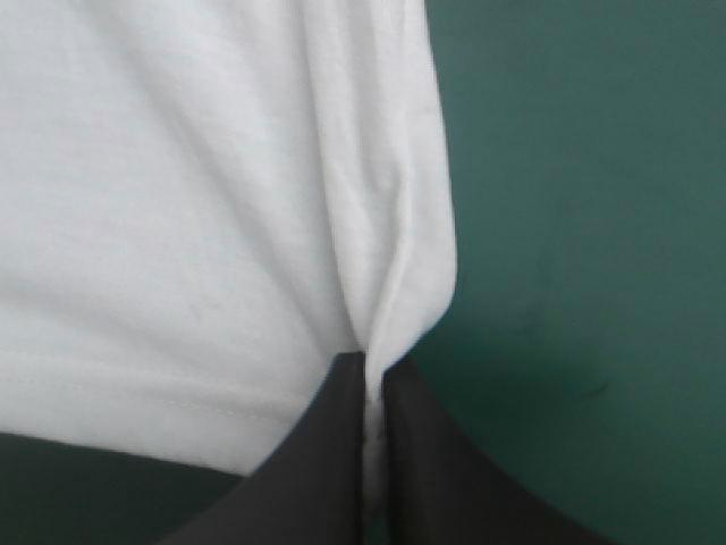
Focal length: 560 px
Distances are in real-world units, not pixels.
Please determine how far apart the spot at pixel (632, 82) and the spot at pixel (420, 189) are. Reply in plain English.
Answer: The vector from the spot at pixel (632, 82) to the spot at pixel (420, 189) has a length of 6.0 cm.
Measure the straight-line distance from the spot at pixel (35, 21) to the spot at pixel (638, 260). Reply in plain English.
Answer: A string stretched from the spot at pixel (35, 21) to the spot at pixel (638, 260) would measure 16.3 cm.
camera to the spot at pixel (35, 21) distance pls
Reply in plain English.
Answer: Measured from the camera, the spot at pixel (35, 21) is 14.3 cm away.
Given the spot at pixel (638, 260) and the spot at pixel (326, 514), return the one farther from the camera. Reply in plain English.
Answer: From the camera's viewpoint, the farther of the spot at pixel (638, 260) and the spot at pixel (326, 514) is the spot at pixel (638, 260).
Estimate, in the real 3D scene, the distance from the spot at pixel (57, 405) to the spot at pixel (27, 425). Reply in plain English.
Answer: Taking depth into account, the spot at pixel (57, 405) and the spot at pixel (27, 425) are 0.9 cm apart.
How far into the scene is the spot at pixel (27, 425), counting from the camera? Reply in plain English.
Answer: The distance from the camera to the spot at pixel (27, 425) is 14.5 cm.
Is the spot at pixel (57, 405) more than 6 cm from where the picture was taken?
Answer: Yes.
